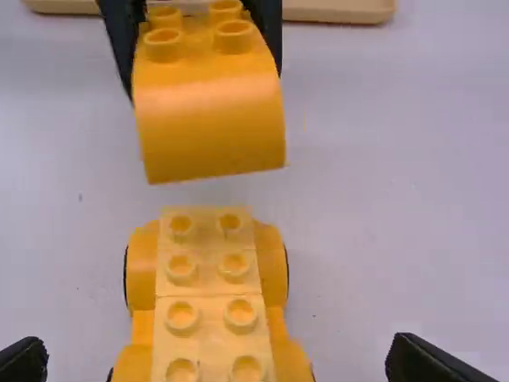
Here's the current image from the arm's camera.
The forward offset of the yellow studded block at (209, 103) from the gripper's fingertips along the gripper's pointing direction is 9 millimeters.
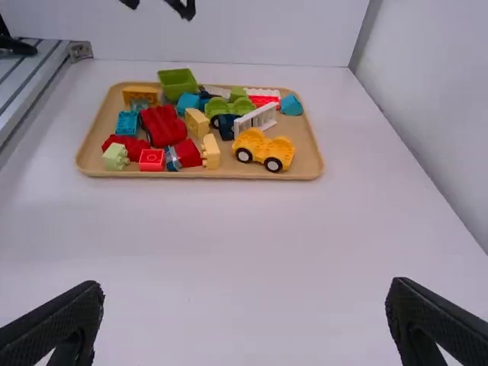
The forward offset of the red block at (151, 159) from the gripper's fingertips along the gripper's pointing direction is 338 millimeters.
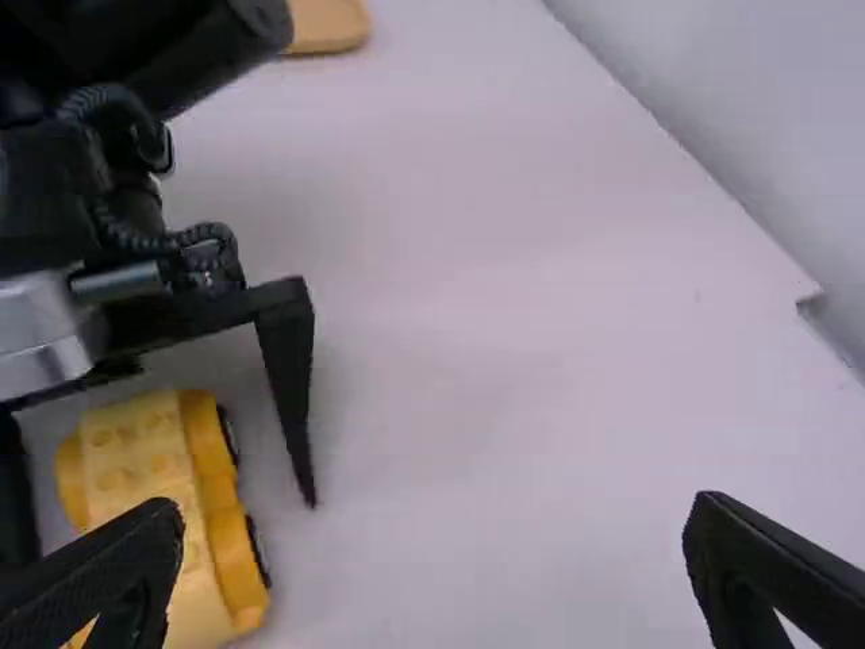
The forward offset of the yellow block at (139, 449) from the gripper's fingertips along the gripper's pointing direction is 74 millimeters.
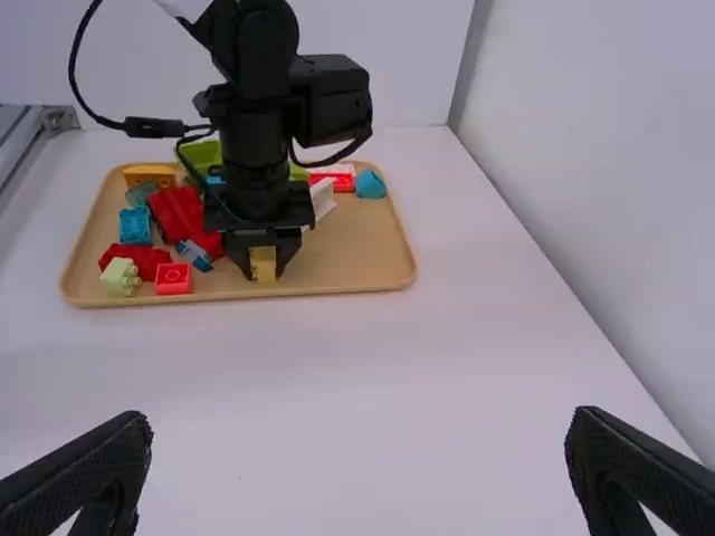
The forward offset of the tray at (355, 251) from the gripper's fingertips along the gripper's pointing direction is 421 millimeters.
